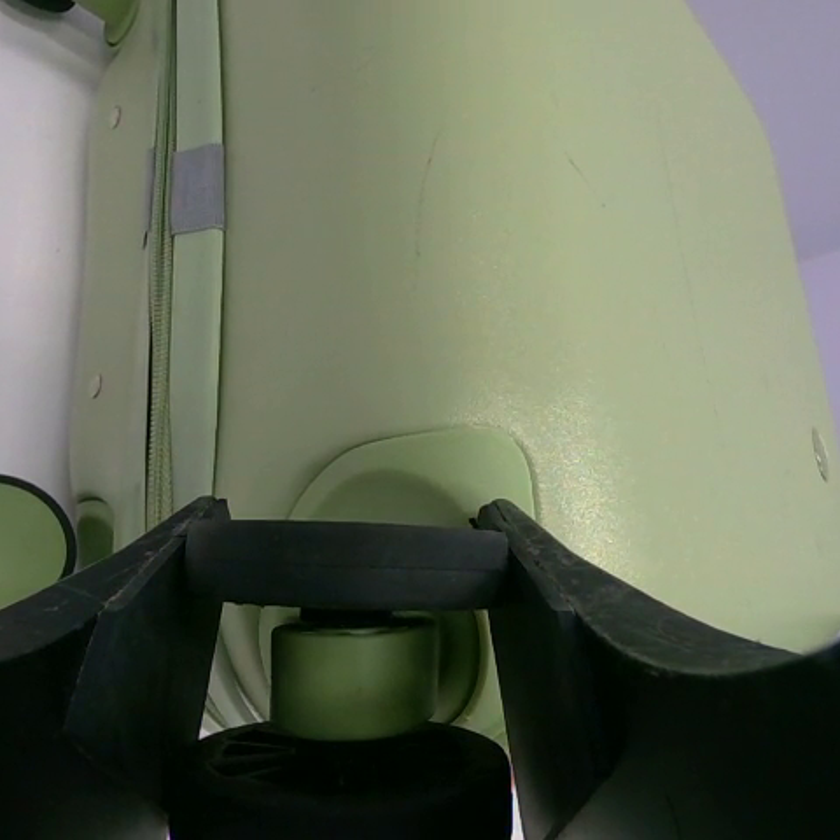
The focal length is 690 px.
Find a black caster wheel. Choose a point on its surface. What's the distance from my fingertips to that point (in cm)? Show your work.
Where the fingertips would meet: pixel (356, 504), depth ≈ 14.9 cm
Black caster wheel: pixel (259, 783), depth ≈ 9.8 cm
Forward = object depth - fingertip depth = 9.8 - 14.9 = -5.1 cm
Right of the fingertips ≈ -1.2 cm
Down from the fingertips ≈ 3.4 cm
Total distance = √(forward² + right² + down²) = √((-5.1)² + (-1.2)² + 3.4²) = 6.2 cm
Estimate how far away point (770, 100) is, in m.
0.63
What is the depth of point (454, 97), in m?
0.19
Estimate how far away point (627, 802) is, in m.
0.07
